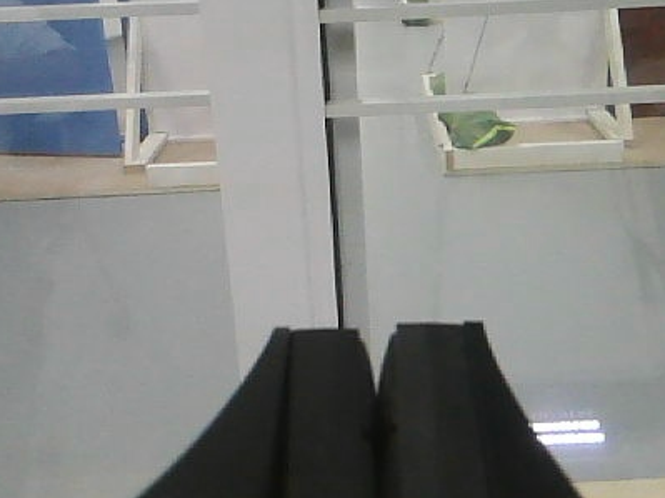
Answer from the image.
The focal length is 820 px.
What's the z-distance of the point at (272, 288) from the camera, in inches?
22.7 in
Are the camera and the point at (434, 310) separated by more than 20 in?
Yep
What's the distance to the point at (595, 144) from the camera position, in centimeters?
54.4 cm
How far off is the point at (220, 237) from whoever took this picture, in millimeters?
572 mm
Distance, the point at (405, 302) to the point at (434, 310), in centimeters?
2.3 cm
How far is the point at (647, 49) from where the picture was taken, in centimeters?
51.9 cm
